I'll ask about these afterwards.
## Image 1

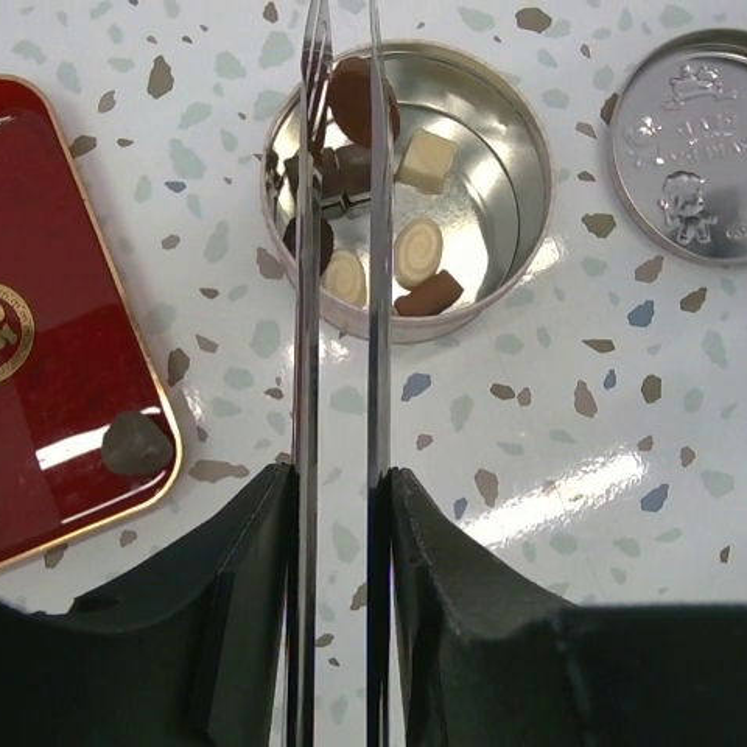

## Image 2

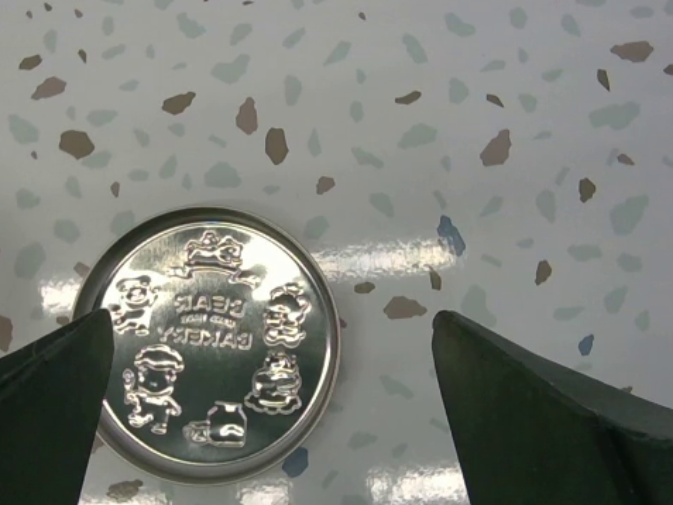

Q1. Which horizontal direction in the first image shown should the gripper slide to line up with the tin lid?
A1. right

